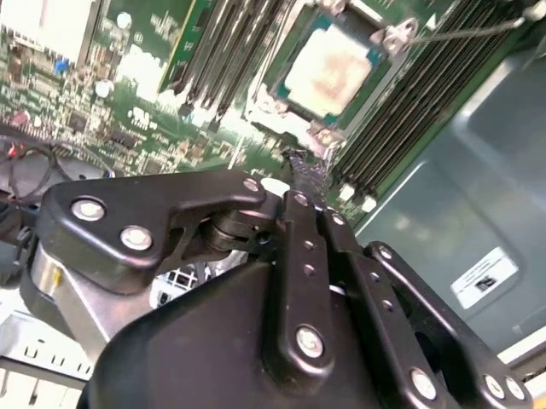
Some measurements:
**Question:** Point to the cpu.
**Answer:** 332,72

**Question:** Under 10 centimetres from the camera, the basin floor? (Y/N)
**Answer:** no basin floor in this image

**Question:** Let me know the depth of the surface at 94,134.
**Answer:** roughly 23.9 centimetres

